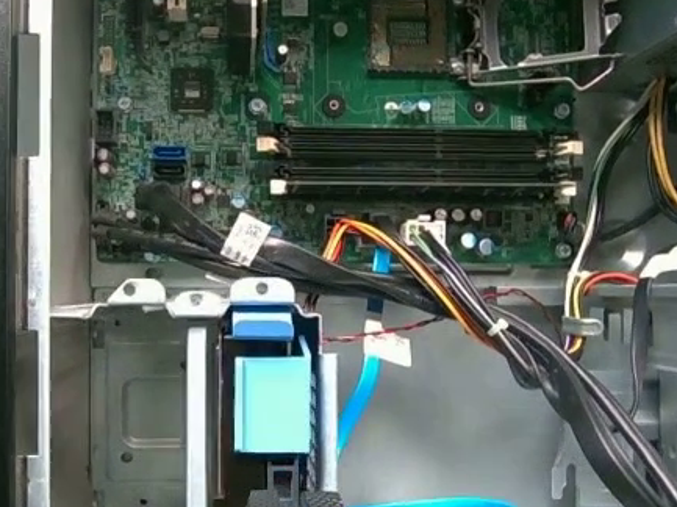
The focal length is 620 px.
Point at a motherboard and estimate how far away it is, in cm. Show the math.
Location: (283, 77)
Edge pixels: (92, 71), (564, 83)
Size in the image = sqrt((564 - 92)^2 + (83 - 71)^2) = 472 px
Real size: about 23.7 cm
Distance = focal length * real size / size in the image = 620 * 23.7 / 472 = 31.1 cm
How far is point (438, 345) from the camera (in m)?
0.331
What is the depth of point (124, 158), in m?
0.307
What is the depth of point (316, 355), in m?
0.182
